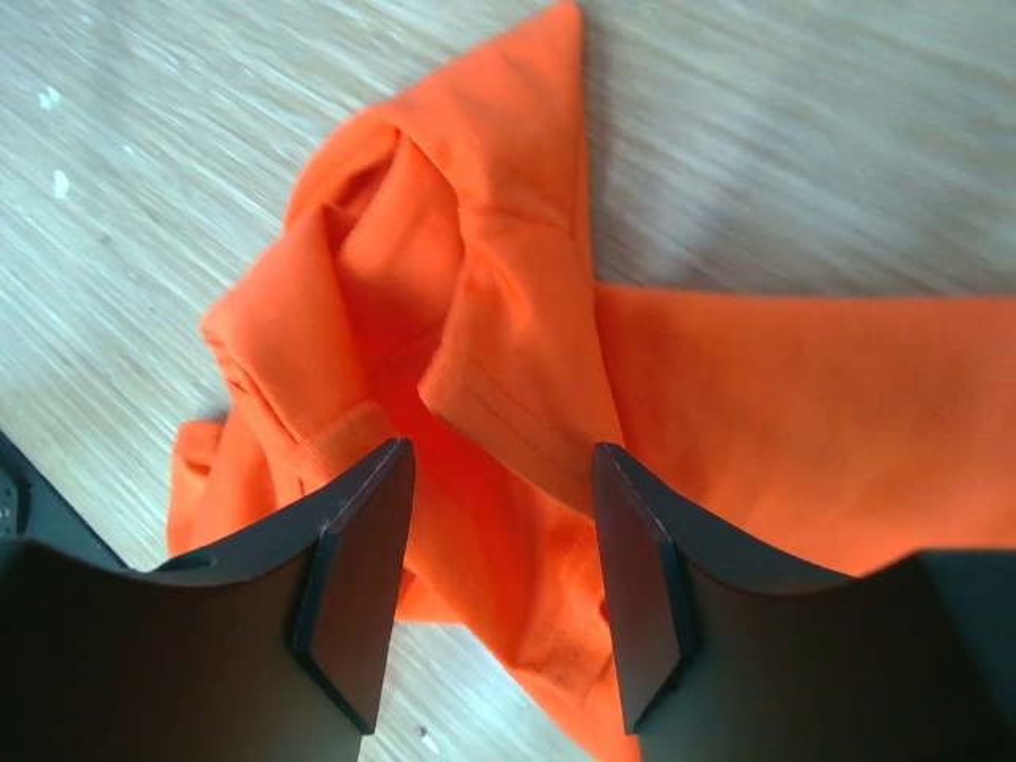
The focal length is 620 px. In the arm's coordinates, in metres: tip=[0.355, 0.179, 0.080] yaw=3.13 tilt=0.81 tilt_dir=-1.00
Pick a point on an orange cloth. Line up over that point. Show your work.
Orange cloth: at (523, 350)
Going straight down, the gripper lands at: (498, 455)
Offset right in the image ≈ 0.002 m
Offset up in the image ≈ 0.024 m
Image right, in the arm's axes = (cos(yaw), sin(yaw)) = (cos(3.13), sin(3.13)) = (-1.000, 0.012)
Image up, in the arm's axes = (-sin(yaw), cos(yaw)) = (-0.012, -1.000)
Move = offset right × image right + offset up × image up = 0.002 × (-1.000, 0.012) + 0.024 × (-0.012, -1.000) = (-0.002, -0.024) m
Target = tip + move = (0.355, 0.179) + (-0.002, -0.024) = (0.353, 0.155) m
Length of the move = √((-0.002)² + (-0.024)²) = 0.024 m
Lined up already (within 0.02 m)? 0.024 ≥ 0.02, so no
